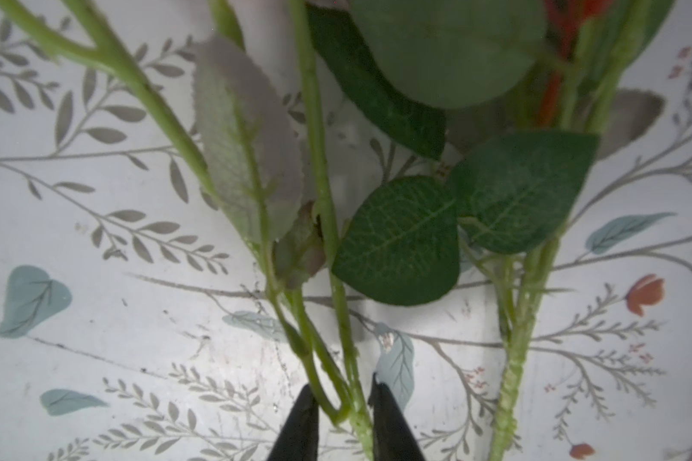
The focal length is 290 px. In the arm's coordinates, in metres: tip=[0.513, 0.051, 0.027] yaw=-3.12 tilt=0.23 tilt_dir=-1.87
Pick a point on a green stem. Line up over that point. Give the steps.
Green stem: at (360, 418)
Going straight down, the gripper lands at: (349, 376)
Error right in the picture ≈ 0.005 m
Error up in the picture ≈ -0.018 m
Picture right, in the arm's axes = (cos(yaw), sin(yaw)) = (cos(-3.12), sin(-3.12)) = (-1.000, -0.022)
Picture up, in the arm's axes = (-sin(yaw), cos(yaw)) = (0.022, -1.000)
Move = error right × picture right + error up × picture up = 0.005 × (-1.000, -0.022) + (-0.018) × (0.022, -1.000) = (-0.005, 0.018) m
New position = tip + move = (0.513, 0.051) + (-0.005, 0.018) = (0.508, 0.069) m
Length of the move = √((-0.005)² + 0.018²) = 0.019 m
Lined up to begin with (within 0.02 m)? 0.019 < 0.02, so yes
